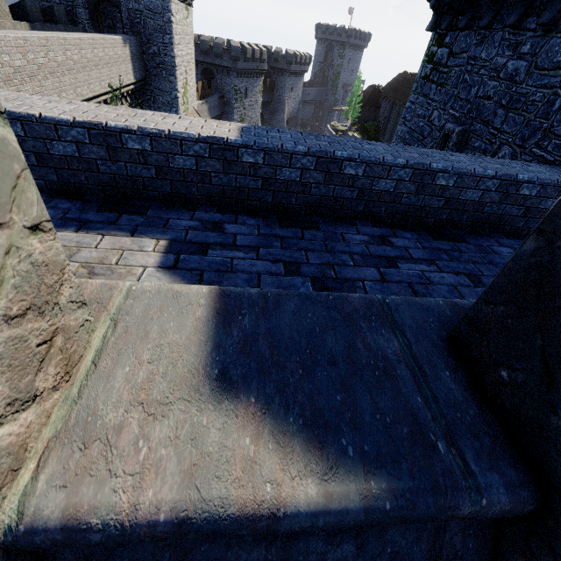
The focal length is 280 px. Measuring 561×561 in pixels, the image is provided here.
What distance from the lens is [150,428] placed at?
920mm

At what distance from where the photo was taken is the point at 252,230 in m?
4.00

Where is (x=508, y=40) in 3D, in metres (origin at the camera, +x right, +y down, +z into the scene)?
(5.43, -5.70, 6.67)

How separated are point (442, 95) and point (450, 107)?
74 centimetres

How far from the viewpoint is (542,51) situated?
5.88m

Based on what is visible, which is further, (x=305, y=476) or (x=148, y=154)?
(x=148, y=154)

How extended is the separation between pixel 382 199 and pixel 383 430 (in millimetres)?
4134

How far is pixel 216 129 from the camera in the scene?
157 inches

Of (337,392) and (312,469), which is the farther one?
(337,392)

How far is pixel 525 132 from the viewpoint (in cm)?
613

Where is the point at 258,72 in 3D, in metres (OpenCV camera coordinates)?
(-3.86, -35.93, 48.41)

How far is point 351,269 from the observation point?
11.8ft

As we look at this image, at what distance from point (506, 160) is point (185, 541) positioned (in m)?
6.78

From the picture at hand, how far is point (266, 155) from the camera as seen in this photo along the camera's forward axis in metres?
3.94

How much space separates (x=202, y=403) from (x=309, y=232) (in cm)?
345

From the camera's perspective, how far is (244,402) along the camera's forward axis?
3.37ft

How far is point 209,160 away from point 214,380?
3599 millimetres

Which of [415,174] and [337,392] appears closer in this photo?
[337,392]

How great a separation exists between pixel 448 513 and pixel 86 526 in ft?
3.50

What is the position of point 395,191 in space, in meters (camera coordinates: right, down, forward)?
(1.82, -1.40, 4.43)

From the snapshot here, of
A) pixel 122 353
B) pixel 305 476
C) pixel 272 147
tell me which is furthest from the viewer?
pixel 272 147

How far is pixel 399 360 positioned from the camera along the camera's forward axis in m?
1.27

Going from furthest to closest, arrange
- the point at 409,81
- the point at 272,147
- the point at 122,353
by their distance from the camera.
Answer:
the point at 409,81
the point at 272,147
the point at 122,353
